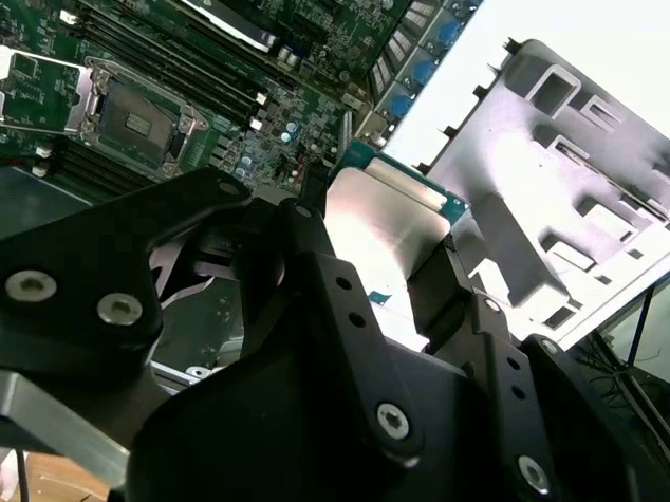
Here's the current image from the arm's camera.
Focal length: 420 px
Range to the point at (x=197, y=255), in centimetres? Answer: 10.5
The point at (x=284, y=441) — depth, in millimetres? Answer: 62
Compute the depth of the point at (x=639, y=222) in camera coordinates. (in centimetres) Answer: 39.8
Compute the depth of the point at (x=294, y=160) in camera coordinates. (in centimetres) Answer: 35.9
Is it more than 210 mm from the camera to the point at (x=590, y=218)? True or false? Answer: True
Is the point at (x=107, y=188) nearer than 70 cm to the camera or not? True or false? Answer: True
